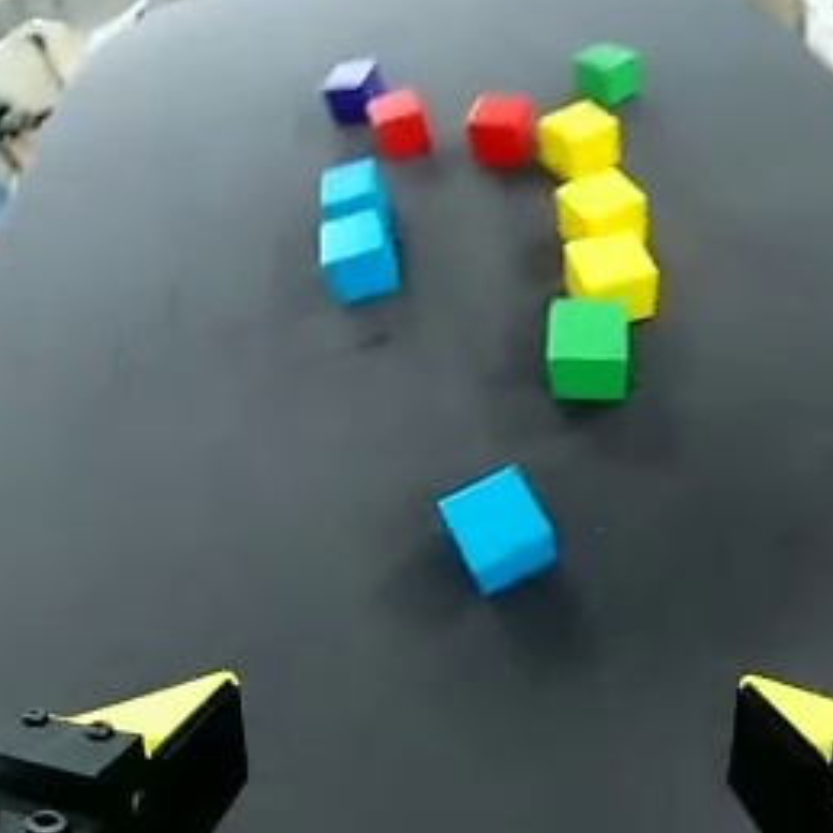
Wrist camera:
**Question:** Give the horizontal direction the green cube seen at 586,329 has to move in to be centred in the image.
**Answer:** left

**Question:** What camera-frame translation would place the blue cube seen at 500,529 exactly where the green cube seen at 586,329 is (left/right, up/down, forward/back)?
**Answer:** 3.5 cm right, 7.4 cm up and 3.6 cm forward

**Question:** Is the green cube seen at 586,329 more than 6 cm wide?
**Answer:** no

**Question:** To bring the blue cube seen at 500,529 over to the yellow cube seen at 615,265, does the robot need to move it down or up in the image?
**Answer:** up

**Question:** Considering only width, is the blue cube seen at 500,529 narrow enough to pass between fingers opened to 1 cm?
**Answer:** no

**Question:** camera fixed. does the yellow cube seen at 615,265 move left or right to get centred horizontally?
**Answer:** left

